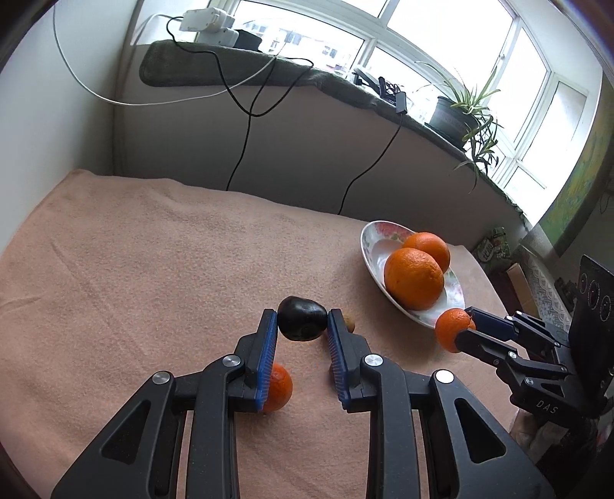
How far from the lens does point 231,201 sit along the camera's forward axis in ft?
0.932

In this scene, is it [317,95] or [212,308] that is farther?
[317,95]

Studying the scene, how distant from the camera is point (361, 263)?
29.4 cm

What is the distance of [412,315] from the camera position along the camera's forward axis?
0.227m

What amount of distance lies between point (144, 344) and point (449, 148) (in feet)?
2.156

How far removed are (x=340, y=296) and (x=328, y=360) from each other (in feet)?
0.244

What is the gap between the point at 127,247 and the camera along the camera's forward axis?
181 millimetres

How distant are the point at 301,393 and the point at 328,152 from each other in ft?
1.316

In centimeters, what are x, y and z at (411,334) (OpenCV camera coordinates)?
(12.4, 9.0, 23.7)

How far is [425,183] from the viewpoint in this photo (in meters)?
0.515

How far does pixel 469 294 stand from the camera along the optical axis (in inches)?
13.83

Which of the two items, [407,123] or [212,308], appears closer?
[212,308]

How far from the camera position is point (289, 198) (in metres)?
0.474

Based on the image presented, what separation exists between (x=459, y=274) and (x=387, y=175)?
26.2cm

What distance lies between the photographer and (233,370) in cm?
7.3

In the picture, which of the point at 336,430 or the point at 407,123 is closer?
the point at 336,430

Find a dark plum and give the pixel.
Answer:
[302, 319]

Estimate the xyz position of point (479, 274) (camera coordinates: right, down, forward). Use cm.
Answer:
(40.6, 4.4, 42.8)
